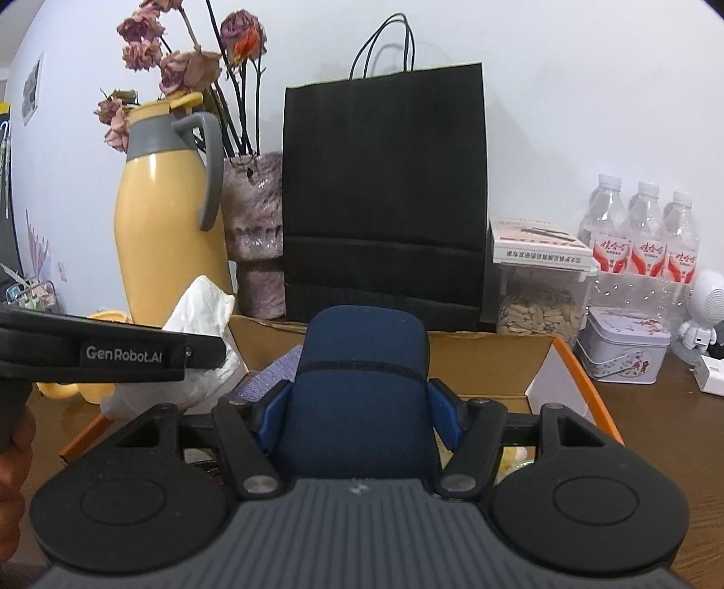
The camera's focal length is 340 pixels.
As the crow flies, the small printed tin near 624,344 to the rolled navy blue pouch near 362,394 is 32.7cm.
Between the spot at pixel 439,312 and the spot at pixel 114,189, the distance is 92.0cm.
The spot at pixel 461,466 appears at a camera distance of 6.2cm.
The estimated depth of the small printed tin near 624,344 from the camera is 28.2cm.
